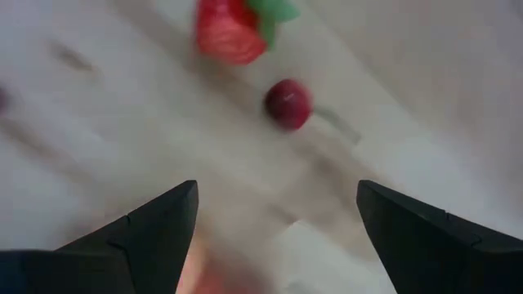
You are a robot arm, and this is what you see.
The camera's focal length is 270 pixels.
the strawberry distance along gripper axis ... 13mm.
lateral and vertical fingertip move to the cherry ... Right by 2mm, then up by 31mm.
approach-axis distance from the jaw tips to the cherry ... 23mm.
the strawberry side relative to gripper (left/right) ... Left.
